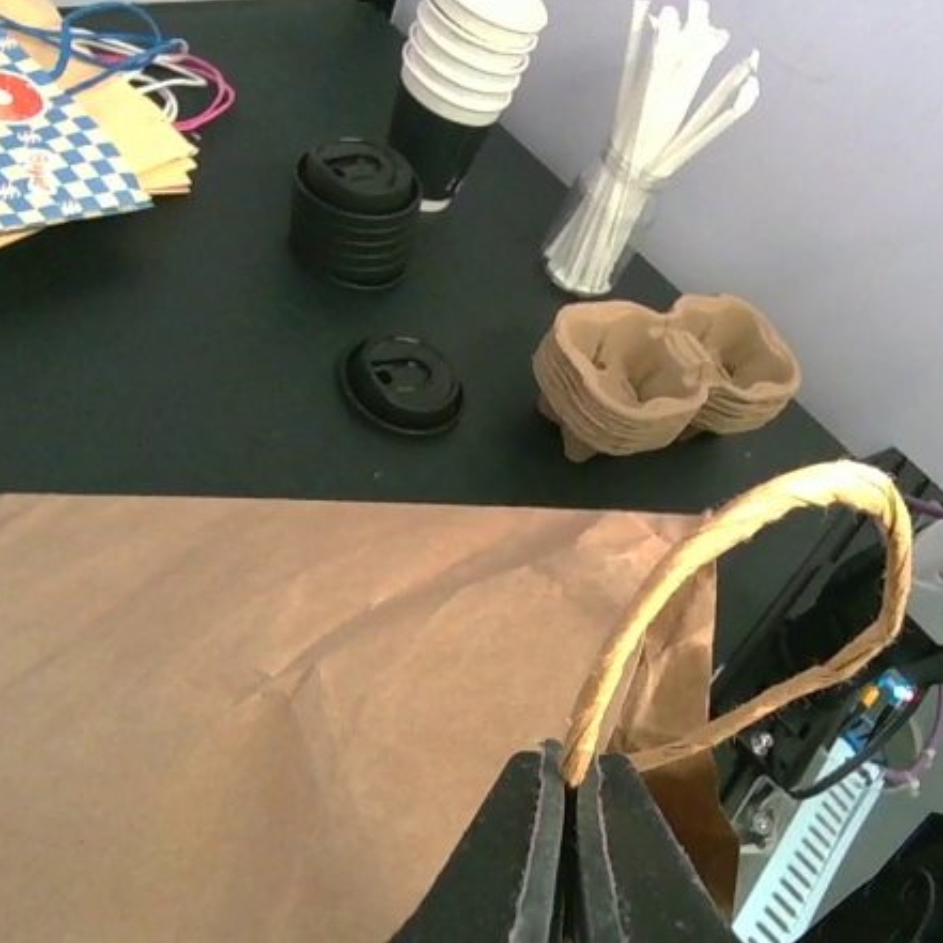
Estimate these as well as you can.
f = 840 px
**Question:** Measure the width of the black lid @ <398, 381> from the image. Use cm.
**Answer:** 8.0 centimeters, roughly.

